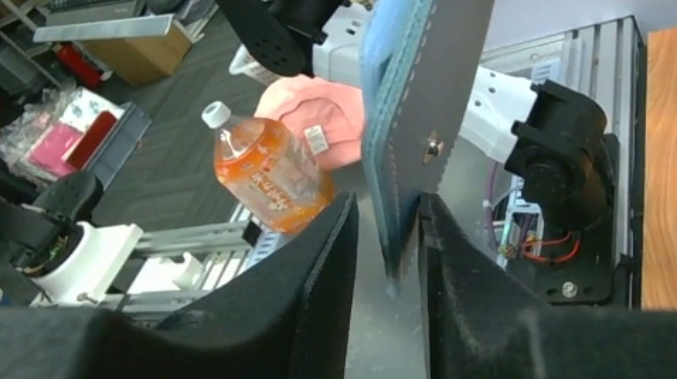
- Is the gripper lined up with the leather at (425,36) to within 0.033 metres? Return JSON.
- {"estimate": false}
